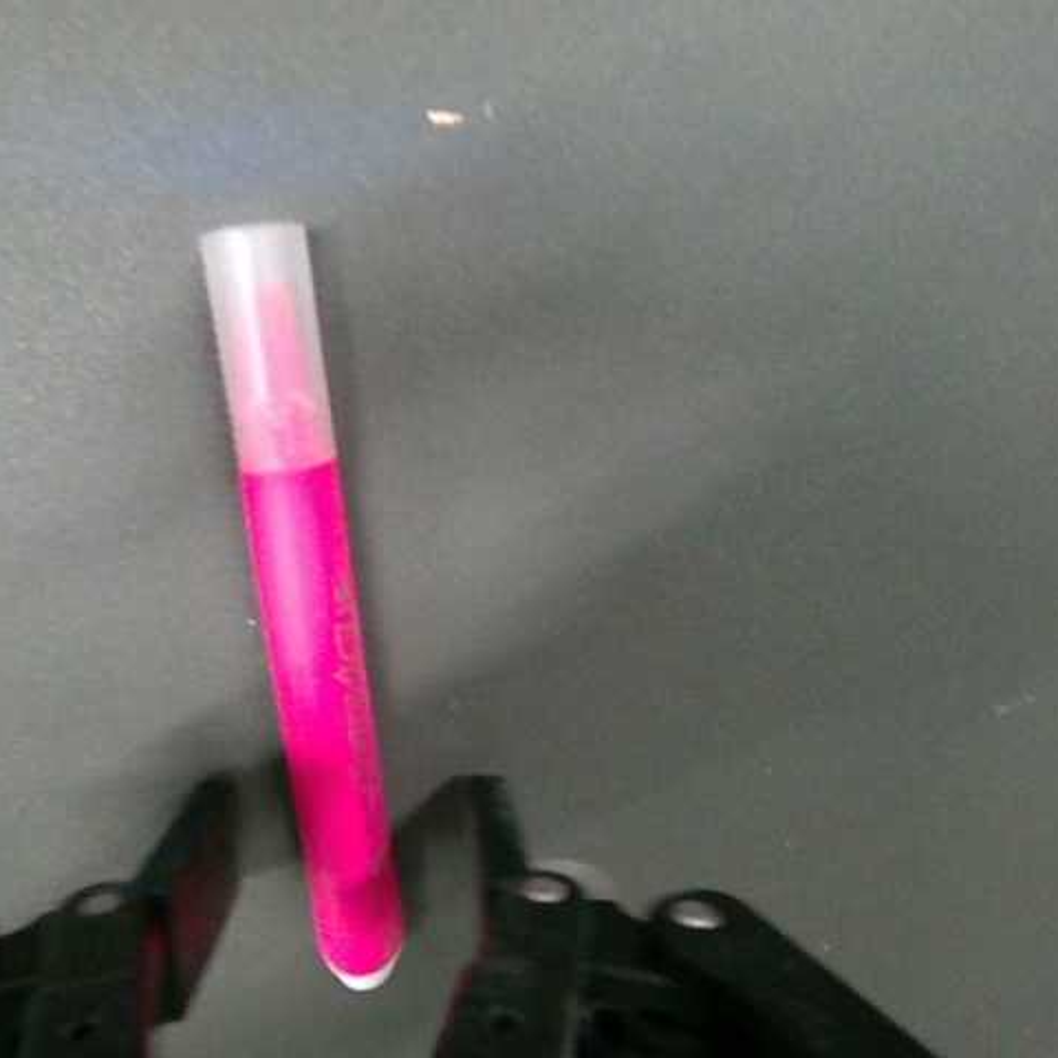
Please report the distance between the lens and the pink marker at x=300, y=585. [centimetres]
14.0cm
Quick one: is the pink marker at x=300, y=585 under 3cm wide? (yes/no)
Yes
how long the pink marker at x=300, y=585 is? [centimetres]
13.6cm
